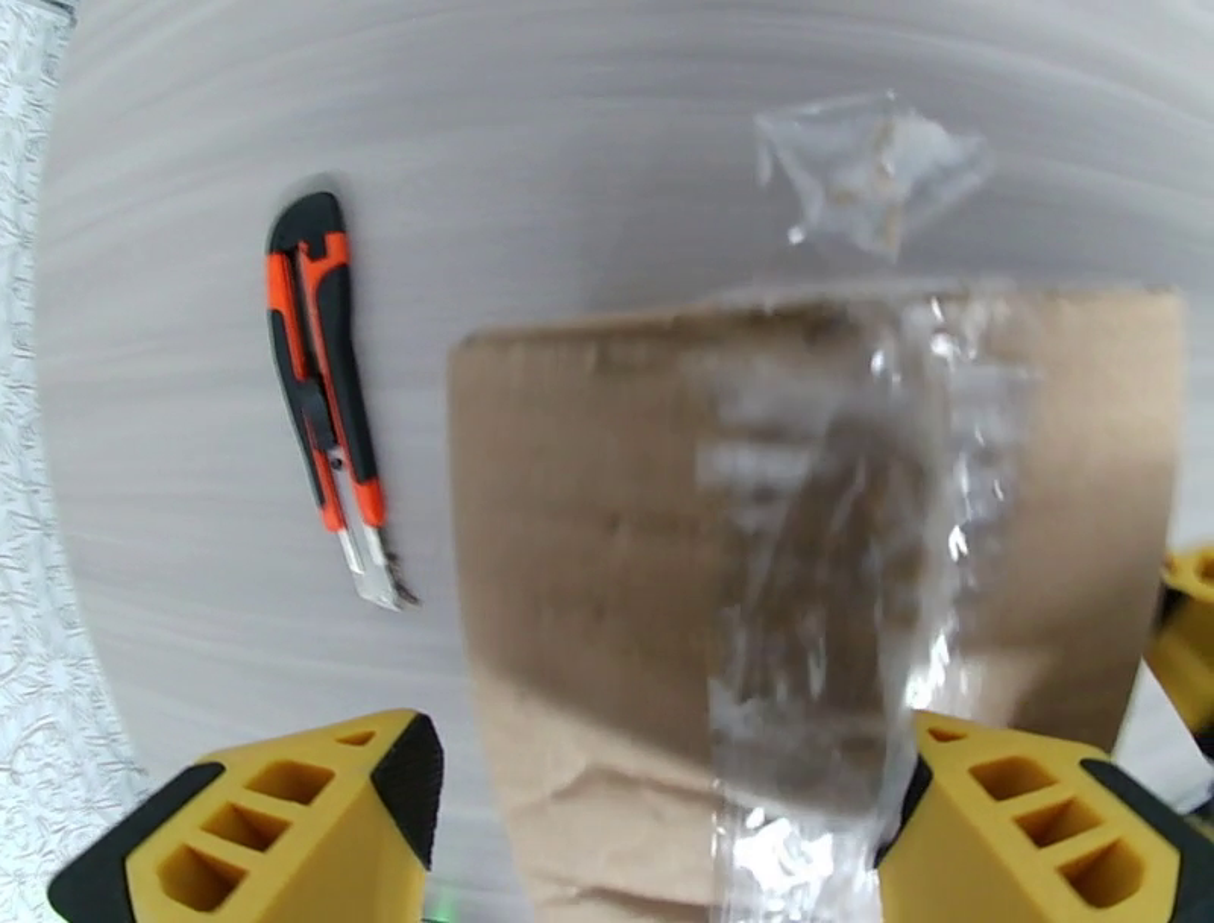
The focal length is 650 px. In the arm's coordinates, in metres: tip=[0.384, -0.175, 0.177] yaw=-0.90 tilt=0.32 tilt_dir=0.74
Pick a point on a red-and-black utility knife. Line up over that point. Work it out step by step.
Red-and-black utility knife: pixel (310, 283)
Going straight down, the gripper lands at: (649, 493)
Offset right in the image ≈ -0.141 m
Offset up in the image ≈ 0.089 m
Image right, in the arm's axes = (cos(yaw), sin(yaw)) = (cos(-0.90), sin(-0.90)) = (0.622, -0.783)
Image up, in the arm's axes = (-sin(yaw), cos(yaw)) = (0.783, 0.622)
Move = offset right × image right + offset up × image up = -0.141 × (0.622, -0.783) + 0.089 × (0.783, 0.622) = (-0.018, 0.166) m
New position = tip + move = (0.384, -0.175) + (-0.018, 0.166) = (0.366, -0.009) m
Length of the move = √((-0.018)² + 0.166²) = 0.167 m
Already lined up (within 0.02 m)? 0.167 ≥ 0.02, so no
